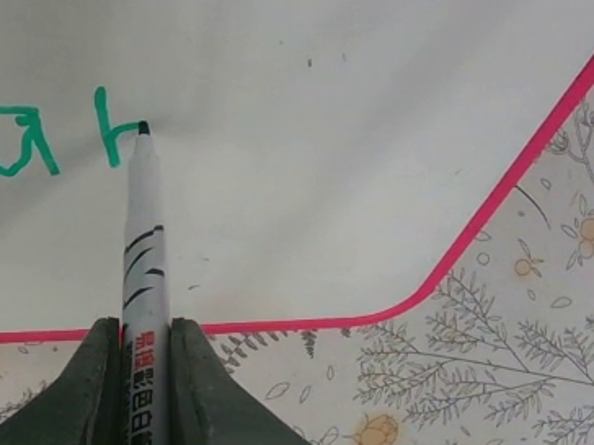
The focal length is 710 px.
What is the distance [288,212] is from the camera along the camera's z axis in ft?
0.769

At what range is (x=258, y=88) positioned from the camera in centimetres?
19.0

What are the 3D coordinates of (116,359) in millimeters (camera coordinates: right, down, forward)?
(-31, 23, 117)

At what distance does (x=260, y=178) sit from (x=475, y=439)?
0.209 m

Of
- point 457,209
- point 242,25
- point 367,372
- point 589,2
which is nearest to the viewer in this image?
point 242,25

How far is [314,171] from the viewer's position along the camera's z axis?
0.223m

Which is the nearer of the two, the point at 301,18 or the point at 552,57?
the point at 301,18

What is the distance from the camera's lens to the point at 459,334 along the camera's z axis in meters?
0.354

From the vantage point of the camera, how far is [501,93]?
22.0 cm

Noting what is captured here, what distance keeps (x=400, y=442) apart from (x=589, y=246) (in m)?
0.136

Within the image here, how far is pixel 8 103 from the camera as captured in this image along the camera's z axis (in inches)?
6.56

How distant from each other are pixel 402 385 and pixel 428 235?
0.104 m

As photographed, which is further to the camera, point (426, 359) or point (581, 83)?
point (426, 359)

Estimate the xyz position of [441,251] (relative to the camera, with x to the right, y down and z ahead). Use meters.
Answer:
(0.051, 0.011, 0.274)

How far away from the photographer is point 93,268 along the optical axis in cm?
22.7

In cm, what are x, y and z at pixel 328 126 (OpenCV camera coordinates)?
(0.8, -2.7, 20.9)

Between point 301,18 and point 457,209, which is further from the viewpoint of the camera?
point 457,209

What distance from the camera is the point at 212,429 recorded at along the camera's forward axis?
0.087 meters

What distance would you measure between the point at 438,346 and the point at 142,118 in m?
0.214

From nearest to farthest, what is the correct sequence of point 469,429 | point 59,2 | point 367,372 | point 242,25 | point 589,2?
point 59,2
point 242,25
point 589,2
point 367,372
point 469,429

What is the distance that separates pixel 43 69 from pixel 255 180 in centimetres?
7.6

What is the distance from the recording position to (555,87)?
8.66 inches

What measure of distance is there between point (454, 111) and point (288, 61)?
6.0 centimetres
